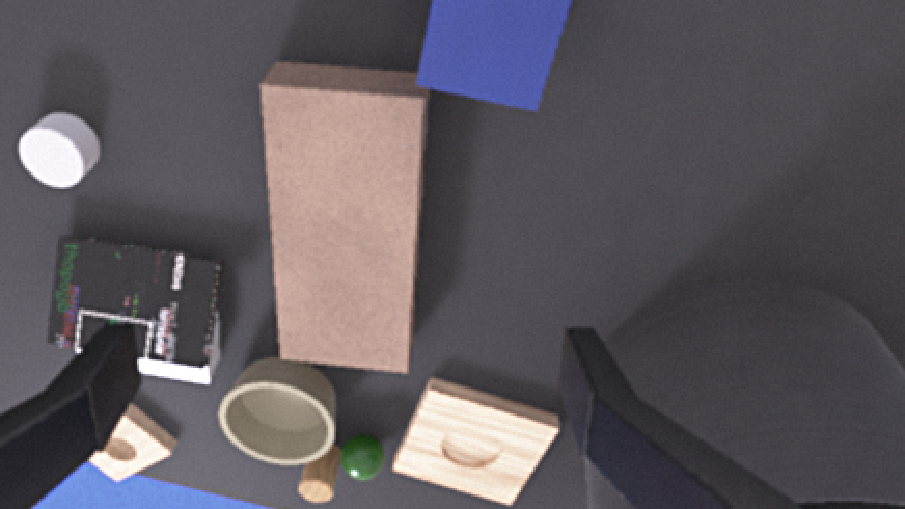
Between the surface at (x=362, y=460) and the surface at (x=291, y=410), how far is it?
0.067 metres

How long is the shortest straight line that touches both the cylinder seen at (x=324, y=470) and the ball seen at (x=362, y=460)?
0.008 metres

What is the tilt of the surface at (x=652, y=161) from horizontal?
0°

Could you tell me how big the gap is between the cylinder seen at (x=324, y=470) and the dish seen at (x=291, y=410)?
0.012 metres

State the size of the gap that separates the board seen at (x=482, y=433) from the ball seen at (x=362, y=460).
0.010 metres

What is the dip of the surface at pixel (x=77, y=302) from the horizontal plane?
30°

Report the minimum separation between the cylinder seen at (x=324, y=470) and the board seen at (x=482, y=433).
0.043 metres

